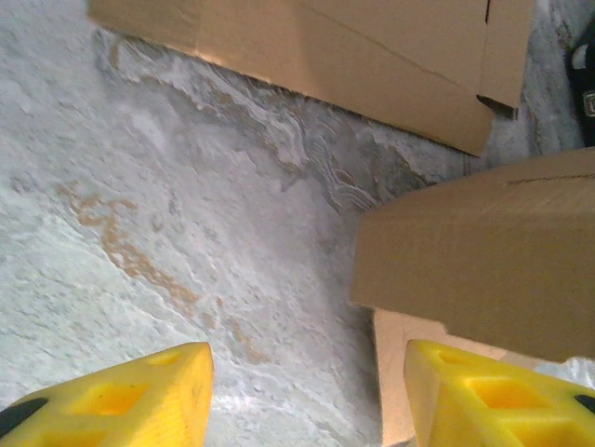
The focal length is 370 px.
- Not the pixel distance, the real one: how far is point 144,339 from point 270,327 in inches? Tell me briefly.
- roughly 2.4 inches
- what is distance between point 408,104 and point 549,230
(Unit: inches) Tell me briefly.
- About 5.2 inches.
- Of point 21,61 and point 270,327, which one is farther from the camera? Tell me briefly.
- Farther: point 270,327
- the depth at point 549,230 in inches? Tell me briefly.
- Close to 4.5 inches.
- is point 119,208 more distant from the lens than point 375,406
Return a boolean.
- False
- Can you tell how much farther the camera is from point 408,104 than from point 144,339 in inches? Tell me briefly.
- Close to 2.8 inches.
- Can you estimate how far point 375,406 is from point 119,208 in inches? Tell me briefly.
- Approximately 8.0 inches.
